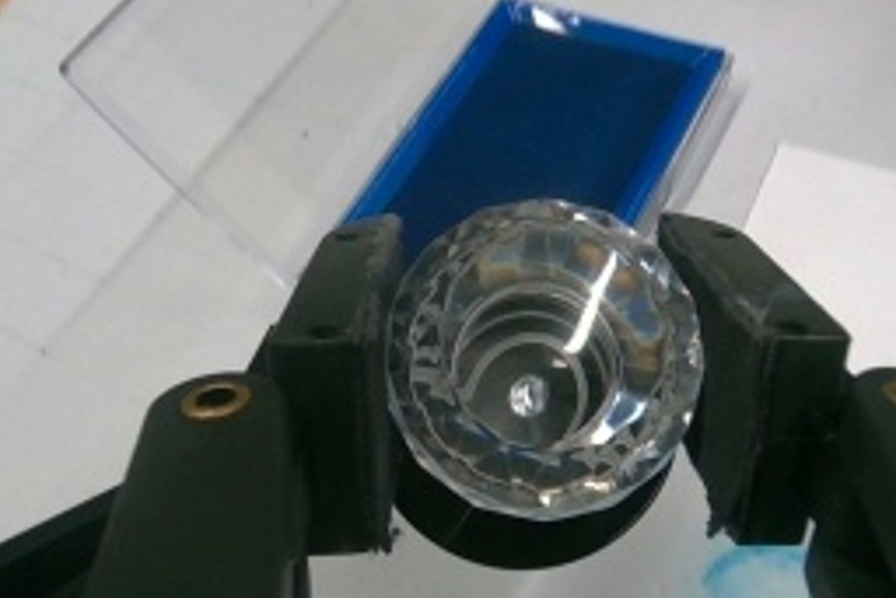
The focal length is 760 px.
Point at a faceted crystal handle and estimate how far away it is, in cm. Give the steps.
Position in the image: (544, 344)
Edge pixels: (546, 201), (546, 519)
Apparent size = 519 - 201 = 318 px
Physical size ≈ 3.8 cm
Distance from the camera = focal length · physical size / apparent size = 760 · 3.8 / 318 = 9.1 cm
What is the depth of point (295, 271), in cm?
24.9
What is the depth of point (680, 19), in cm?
28.0
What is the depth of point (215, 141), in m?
0.282
